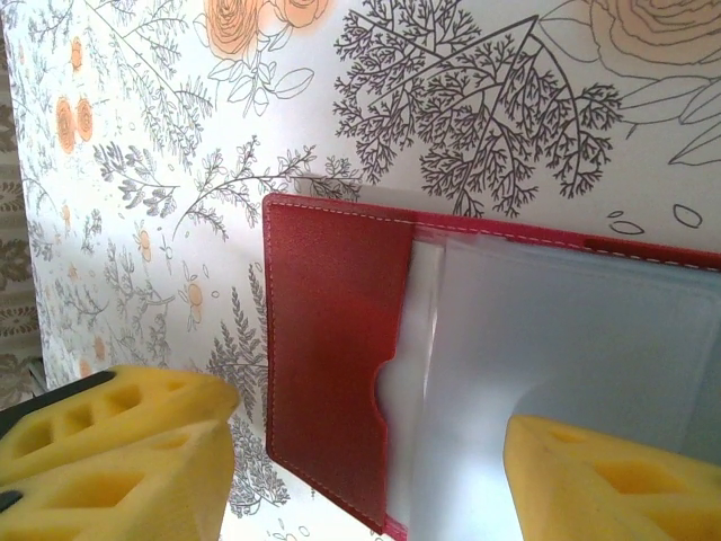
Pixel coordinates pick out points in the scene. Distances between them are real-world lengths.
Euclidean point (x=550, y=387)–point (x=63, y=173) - 0.365 m
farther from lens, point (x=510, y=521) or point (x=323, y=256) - point (x=323, y=256)
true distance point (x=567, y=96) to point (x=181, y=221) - 0.179 m
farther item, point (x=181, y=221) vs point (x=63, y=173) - point (x=63, y=173)
